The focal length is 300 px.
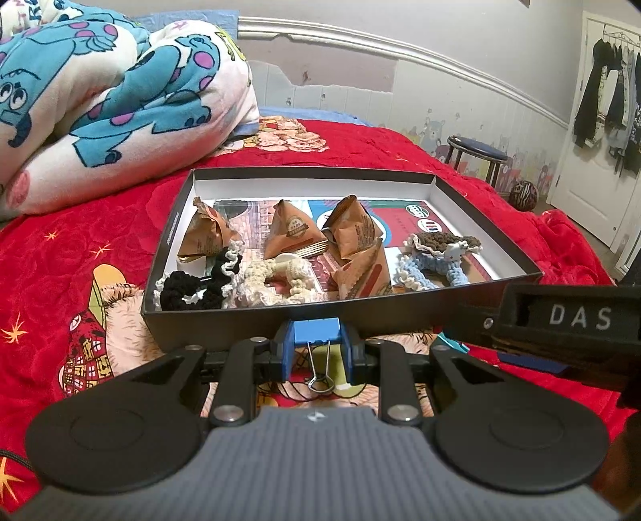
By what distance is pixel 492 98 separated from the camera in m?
1.44

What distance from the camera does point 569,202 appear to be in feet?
6.72

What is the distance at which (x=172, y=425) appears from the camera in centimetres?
5.1

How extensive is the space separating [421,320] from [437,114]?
154.3cm

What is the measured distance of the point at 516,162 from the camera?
5.995 feet

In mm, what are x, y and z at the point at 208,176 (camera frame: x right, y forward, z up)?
(-127, 325, 92)

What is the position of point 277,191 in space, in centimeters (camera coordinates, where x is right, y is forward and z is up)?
(-4.7, 34.8, 7.5)

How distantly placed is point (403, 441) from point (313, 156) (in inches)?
19.27

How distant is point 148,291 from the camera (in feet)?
0.54

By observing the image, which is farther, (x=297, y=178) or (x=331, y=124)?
(x=331, y=124)

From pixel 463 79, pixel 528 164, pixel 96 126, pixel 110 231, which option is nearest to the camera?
pixel 110 231

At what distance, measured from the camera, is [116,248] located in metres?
0.25

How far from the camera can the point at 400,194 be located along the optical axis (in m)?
0.38

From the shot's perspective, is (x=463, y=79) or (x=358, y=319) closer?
(x=358, y=319)

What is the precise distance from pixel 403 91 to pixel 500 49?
2.776ft

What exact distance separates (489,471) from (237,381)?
0.07 m

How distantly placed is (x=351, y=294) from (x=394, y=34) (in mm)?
1404

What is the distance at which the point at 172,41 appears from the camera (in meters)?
0.34

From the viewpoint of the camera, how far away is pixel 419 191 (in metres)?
0.39

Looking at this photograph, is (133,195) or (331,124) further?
(331,124)

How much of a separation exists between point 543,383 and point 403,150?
1.890ft

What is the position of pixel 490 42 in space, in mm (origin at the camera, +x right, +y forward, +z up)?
(1031, 1201, 1257)

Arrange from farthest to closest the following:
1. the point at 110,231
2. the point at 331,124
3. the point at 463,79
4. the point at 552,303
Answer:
the point at 463,79 → the point at 331,124 → the point at 110,231 → the point at 552,303
